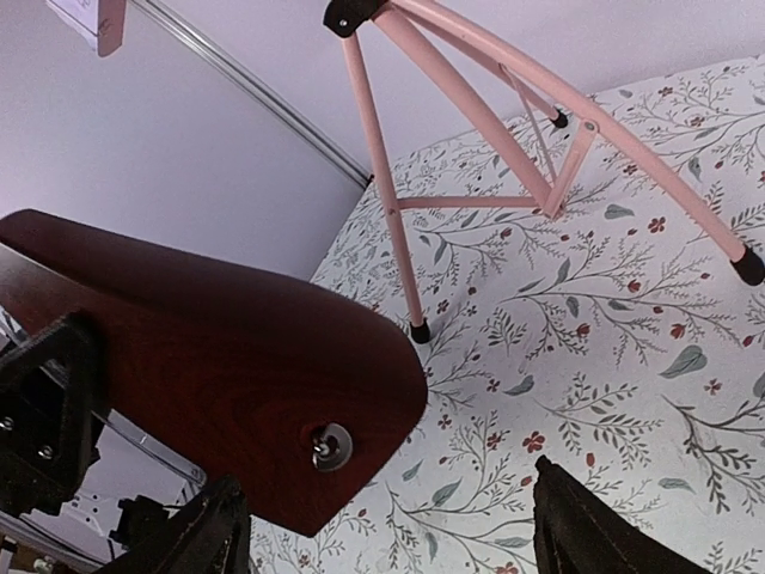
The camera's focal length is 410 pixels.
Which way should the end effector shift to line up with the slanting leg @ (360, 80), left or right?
left

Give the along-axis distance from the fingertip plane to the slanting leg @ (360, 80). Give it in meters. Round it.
around 0.23 meters

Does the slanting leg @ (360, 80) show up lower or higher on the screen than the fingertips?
higher

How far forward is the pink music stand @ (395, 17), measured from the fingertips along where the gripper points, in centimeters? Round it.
around 22 centimeters

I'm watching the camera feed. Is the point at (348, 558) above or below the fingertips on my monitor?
below

